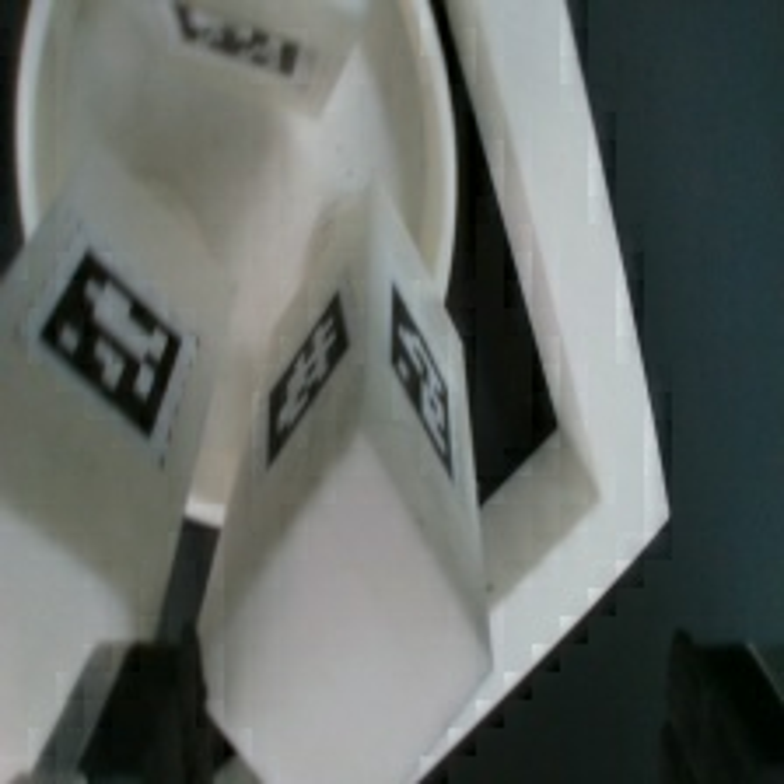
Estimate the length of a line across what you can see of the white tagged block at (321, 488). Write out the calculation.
True size ~ 4.6 cm
Opposite edges: (239, 488), (474, 488)
Apparent size = 474 - 239 = 235 px
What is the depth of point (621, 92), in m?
0.175
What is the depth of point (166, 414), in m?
0.102
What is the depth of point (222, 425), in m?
0.157
